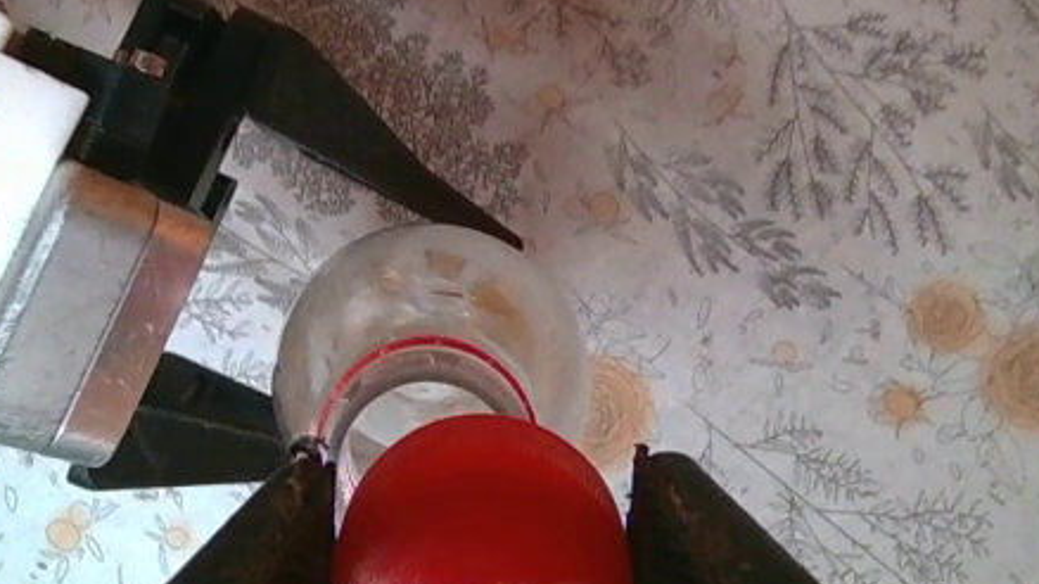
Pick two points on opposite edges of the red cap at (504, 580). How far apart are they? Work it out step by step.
True span ≈ 2.8 cm
Edges: (335, 580), (629, 580)
Apparent span = 629 − 335 = 294 px
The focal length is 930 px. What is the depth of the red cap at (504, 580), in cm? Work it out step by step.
Depth = focal length × true span / apparent span = 930 × 2.8 / 294 = 8.9 cm
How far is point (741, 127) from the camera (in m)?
0.359
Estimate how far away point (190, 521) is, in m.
0.346
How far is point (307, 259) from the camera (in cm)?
35.3
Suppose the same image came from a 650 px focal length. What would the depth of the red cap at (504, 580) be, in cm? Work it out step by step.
Depth = focal length × true span / apparent span = 650 × 2.8 / 294 = 6.2 cm
